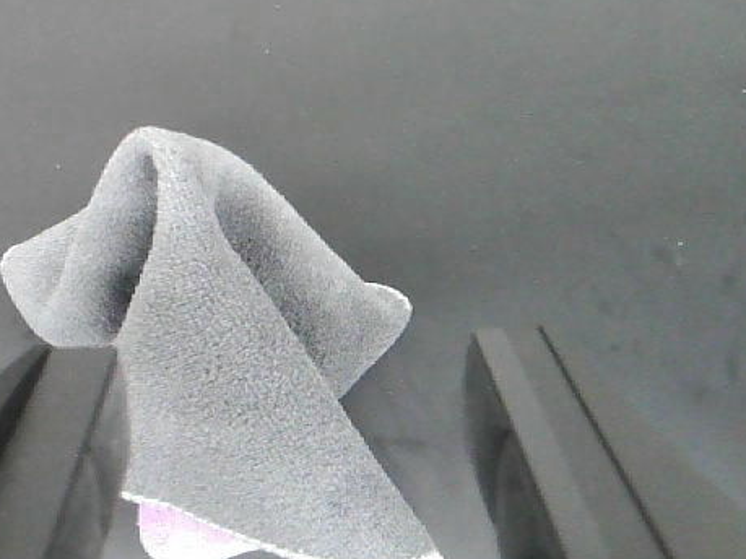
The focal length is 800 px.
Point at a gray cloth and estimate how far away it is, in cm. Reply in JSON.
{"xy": [241, 325], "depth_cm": 23.2}
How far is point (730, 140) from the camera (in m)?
0.379
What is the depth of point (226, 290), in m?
0.232
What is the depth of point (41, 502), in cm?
7.8
